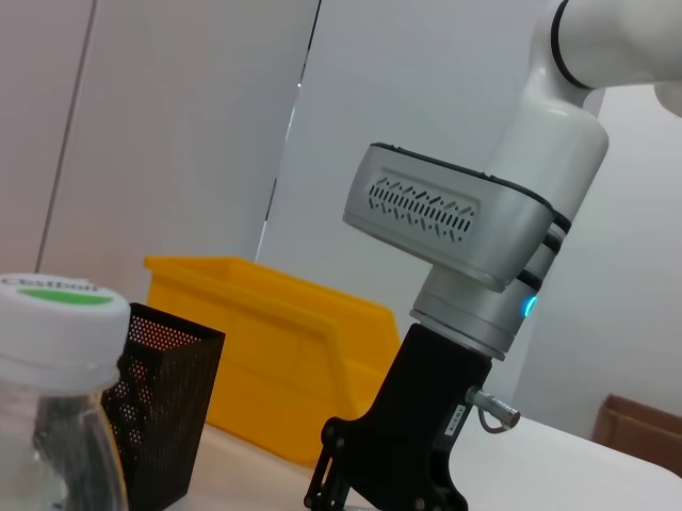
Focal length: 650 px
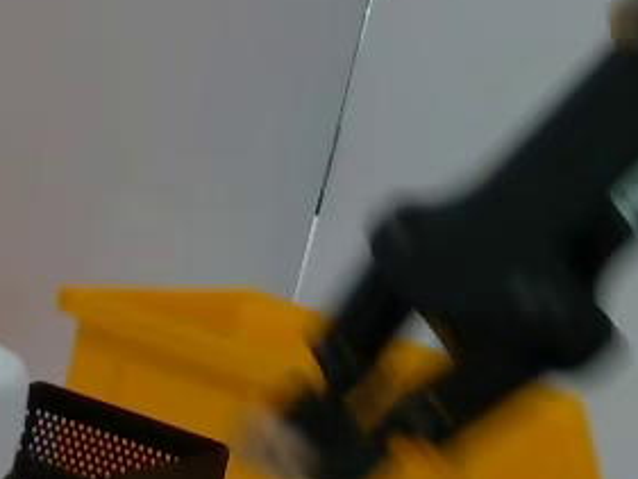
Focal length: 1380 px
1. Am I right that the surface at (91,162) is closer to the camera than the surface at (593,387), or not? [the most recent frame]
yes
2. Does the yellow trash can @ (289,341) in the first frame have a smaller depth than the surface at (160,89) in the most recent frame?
yes
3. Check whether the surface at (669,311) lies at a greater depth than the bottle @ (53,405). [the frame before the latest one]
yes
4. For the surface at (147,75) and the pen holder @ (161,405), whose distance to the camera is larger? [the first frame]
surface at (147,75)
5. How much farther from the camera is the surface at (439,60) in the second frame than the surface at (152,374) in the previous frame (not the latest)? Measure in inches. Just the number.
23.0
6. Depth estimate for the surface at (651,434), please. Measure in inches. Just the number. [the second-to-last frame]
89.3
